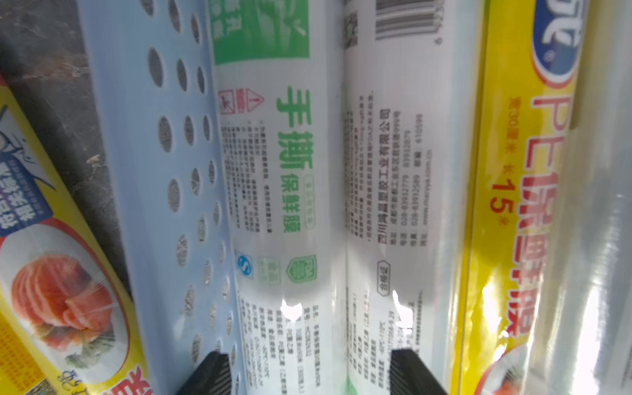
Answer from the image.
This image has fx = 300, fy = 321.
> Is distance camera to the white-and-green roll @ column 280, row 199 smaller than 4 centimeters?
no
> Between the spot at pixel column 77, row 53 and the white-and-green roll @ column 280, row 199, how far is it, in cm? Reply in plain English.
The straight-line distance between the white-and-green roll @ column 280, row 199 and the spot at pixel column 77, row 53 is 11.2 centimeters.
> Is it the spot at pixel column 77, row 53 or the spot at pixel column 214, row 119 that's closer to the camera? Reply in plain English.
In this photo, of the spot at pixel column 77, row 53 and the spot at pixel column 214, row 119, the one closer to the camera is the spot at pixel column 214, row 119.
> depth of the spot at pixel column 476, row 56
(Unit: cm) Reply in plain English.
In camera coordinates, the spot at pixel column 476, row 56 has a depth of 9.9 centimeters.
